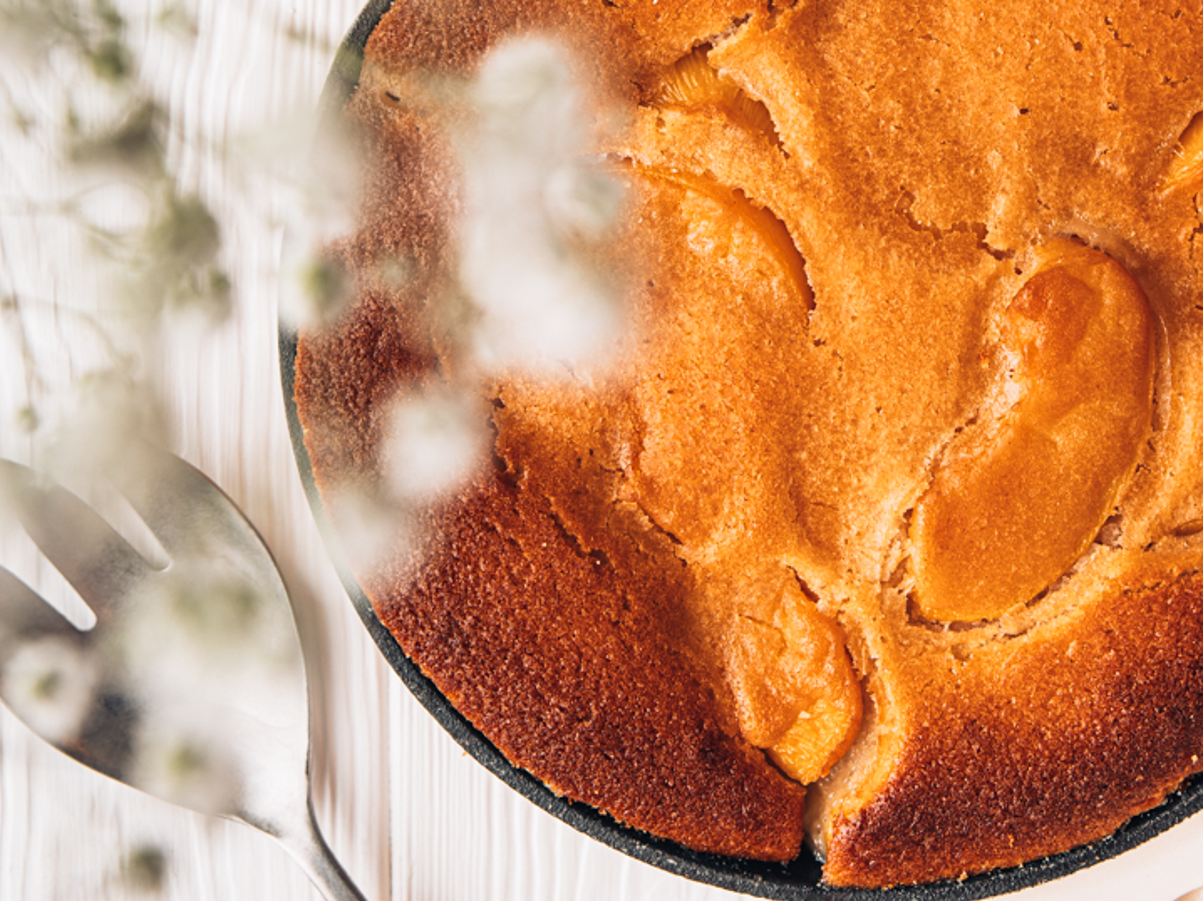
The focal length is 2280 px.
Taking depth into account, the peach slice at [1042, 439] and pixel [578, 402] are 0.096 metres apart.
Pixel [609, 774] lies at a distance from pixel [1049, 163] of about 0.158 metres.
From where the picture was taken, the peach slice at [1042, 439] is about 0.469 metres away.
